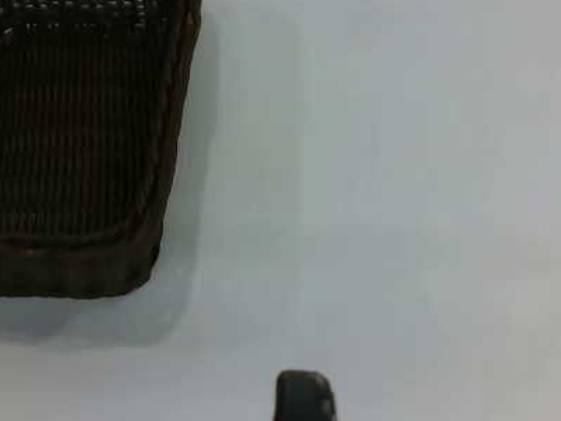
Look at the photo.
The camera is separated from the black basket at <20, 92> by 61.8 centimetres.
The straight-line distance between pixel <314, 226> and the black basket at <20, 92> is 24.5 centimetres.
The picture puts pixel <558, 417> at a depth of 49.6 centimetres.
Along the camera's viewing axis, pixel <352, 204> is 56.6 centimetres out.
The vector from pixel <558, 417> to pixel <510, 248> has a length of 10.9 centimetres.
